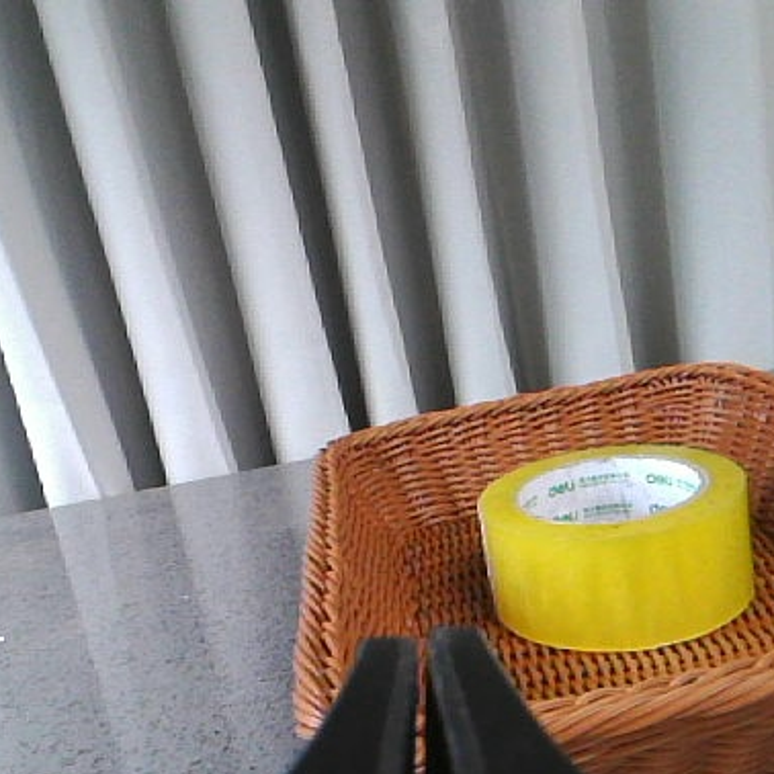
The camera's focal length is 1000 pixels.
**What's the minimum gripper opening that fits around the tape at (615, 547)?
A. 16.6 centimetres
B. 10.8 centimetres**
B

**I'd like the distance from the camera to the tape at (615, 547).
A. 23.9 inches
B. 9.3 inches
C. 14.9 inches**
C

